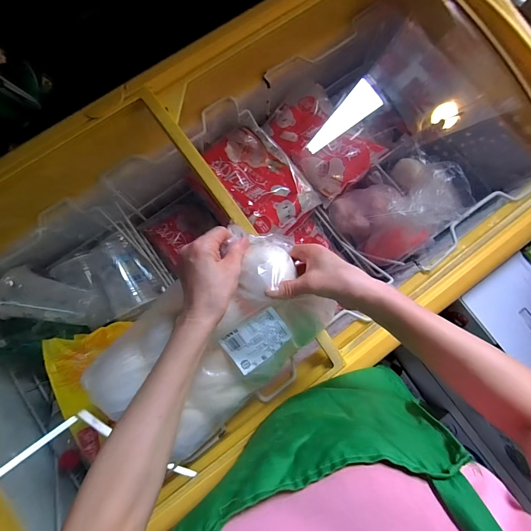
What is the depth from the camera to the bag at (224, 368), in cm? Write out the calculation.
Edges: (106, 416), (290, 240)
Real size across the line of sight ~ 32.4 cm
Size in the image = sqrt((290 - 106)**2 + (416 - 240)**2) = 255 px
Focal length ~ 310 px
Depth = focal length * real size / size in the image = 310 * 32.4 / 255 = 39.4 cm
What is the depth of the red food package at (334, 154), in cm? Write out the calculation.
Edges: (283, 102), (361, 177)
Real size across the line of sight ~ 24.4 cm
Size in the image = sqrt((361 - 283)**2 + (177 - 102)**2) = 108 px
Depth = focal length * real size / size in the image = 310 * 24.4 / 108 = 70.0 cm
